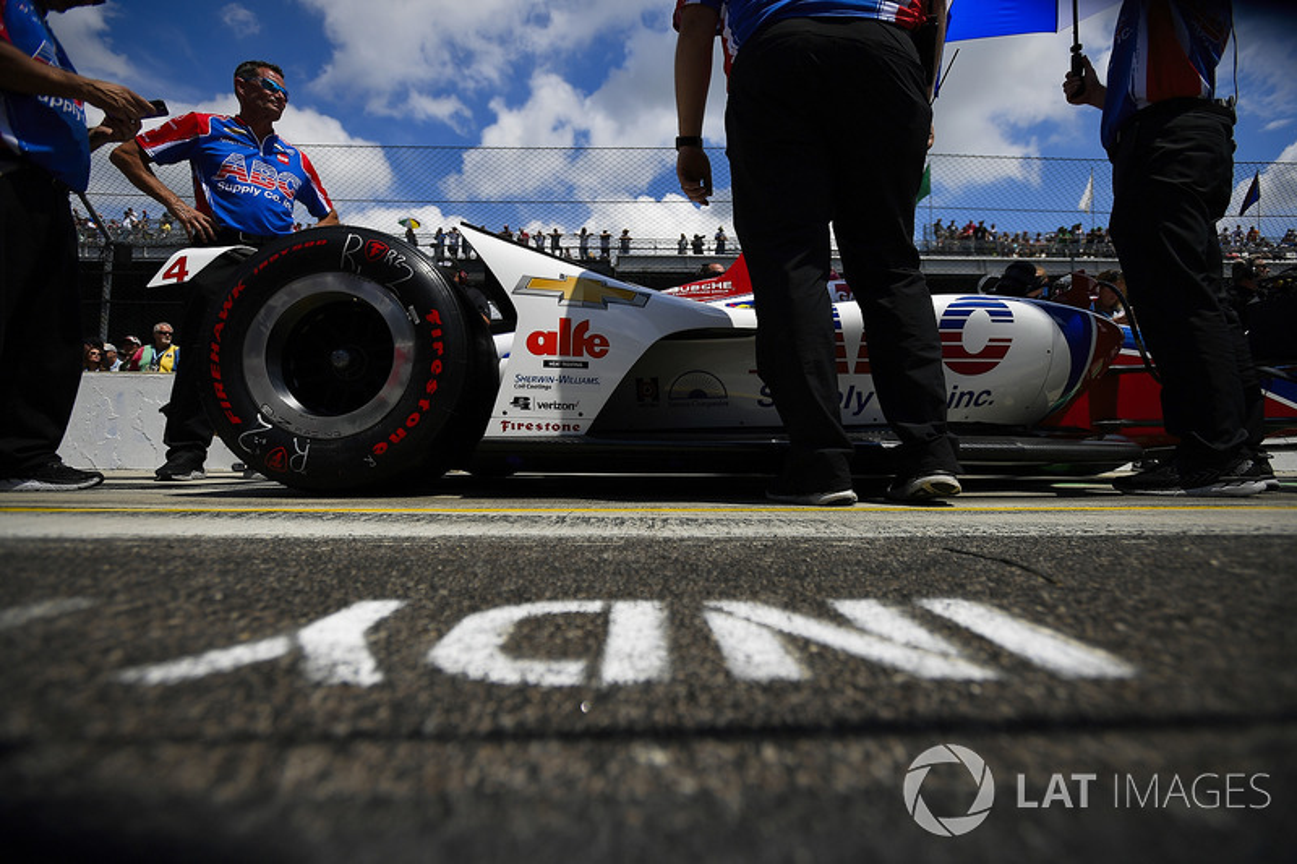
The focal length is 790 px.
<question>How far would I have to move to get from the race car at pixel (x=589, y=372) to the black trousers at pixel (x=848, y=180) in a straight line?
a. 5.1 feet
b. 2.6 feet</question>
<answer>b</answer>
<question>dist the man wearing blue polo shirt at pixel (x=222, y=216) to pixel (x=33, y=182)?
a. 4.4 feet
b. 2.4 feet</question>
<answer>b</answer>
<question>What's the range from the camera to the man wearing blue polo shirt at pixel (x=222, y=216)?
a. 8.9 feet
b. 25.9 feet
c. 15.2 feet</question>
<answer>a</answer>
